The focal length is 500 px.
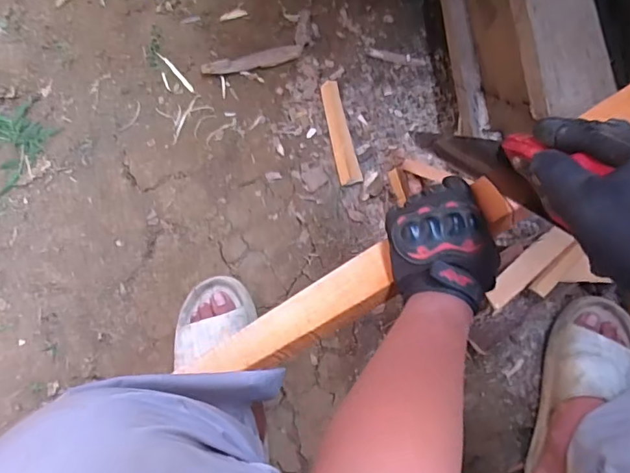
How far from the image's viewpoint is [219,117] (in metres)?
0.836

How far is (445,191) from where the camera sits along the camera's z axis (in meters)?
0.511

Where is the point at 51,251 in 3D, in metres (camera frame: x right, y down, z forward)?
(-0.422, 0.023, 0.794)

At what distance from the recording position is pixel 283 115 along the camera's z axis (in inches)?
32.64

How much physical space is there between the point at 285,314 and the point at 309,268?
0.759ft

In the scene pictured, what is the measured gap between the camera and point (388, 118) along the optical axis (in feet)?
2.688

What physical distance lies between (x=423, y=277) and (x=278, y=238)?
13.95 inches

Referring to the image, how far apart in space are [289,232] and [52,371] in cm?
41.0

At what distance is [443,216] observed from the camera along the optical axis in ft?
1.583

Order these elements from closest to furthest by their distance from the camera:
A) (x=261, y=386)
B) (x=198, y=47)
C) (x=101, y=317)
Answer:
(x=261, y=386) < (x=101, y=317) < (x=198, y=47)

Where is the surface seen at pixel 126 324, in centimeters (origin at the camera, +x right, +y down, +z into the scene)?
(-28.8, 13.4, 75.8)

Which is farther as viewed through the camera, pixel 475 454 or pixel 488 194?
pixel 475 454

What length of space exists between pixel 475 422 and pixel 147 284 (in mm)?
529

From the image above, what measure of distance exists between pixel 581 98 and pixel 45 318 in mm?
800

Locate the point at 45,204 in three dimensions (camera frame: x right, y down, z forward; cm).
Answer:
(-44.3, -5.2, 81.6)

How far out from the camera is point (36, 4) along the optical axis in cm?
89.5

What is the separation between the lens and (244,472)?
0.271 metres

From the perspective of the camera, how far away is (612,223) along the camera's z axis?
280mm

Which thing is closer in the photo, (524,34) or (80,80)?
(524,34)

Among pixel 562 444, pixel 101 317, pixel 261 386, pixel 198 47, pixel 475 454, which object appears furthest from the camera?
pixel 198 47

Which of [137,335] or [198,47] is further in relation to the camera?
[198,47]

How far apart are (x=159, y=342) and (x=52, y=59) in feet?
1.784

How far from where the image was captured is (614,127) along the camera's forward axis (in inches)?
12.35
